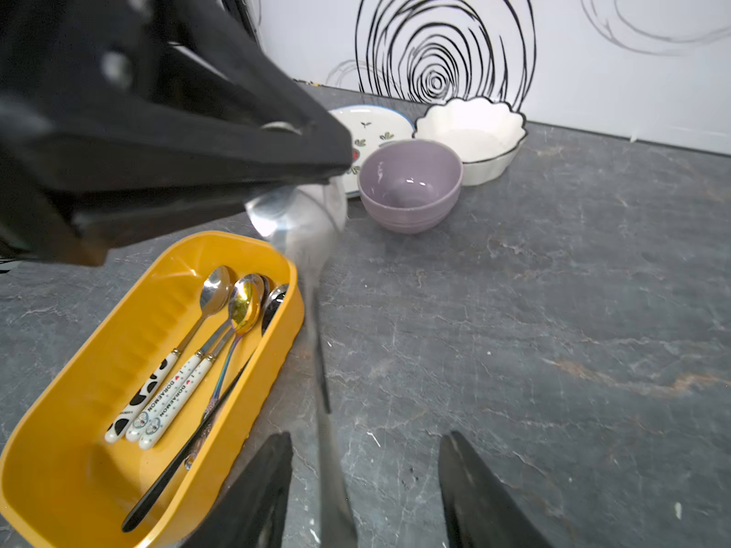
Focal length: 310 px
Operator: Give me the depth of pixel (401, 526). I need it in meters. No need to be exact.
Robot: 0.22 meters
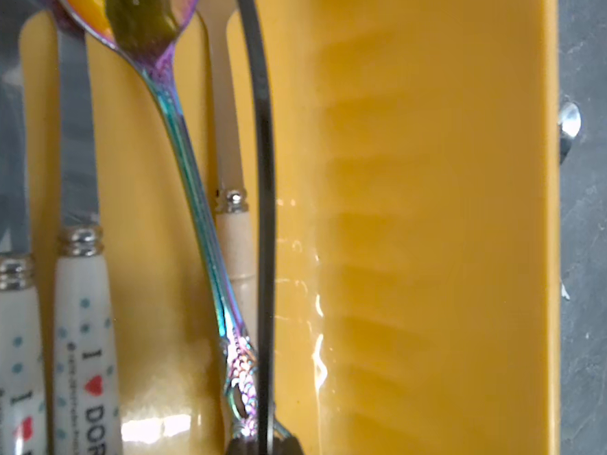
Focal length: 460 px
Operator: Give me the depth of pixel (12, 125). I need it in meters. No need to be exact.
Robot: 0.08 meters
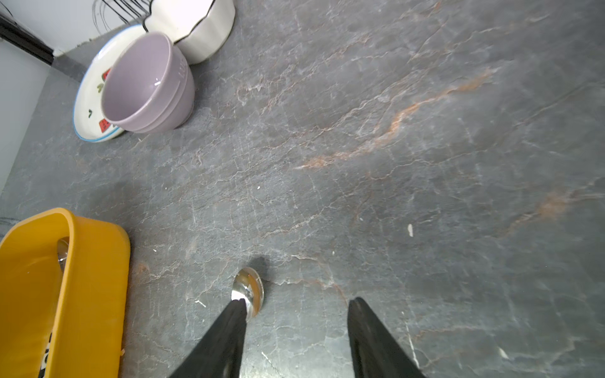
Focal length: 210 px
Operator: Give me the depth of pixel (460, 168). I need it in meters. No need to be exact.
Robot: 0.16 meters
